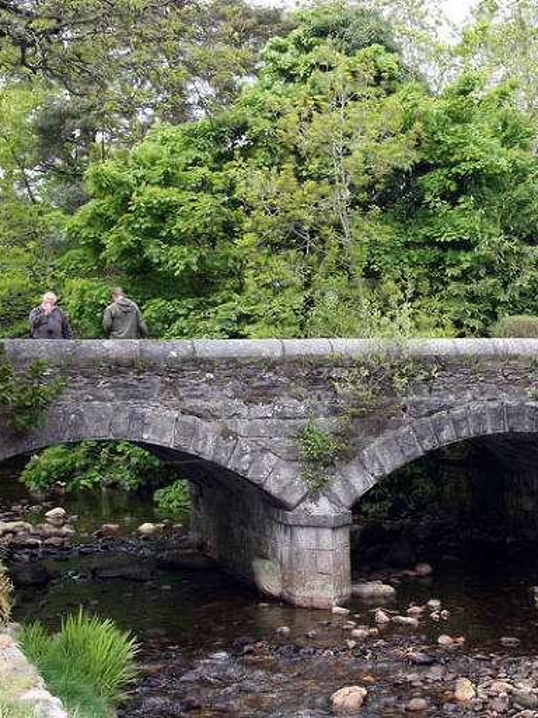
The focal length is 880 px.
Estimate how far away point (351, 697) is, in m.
7.039
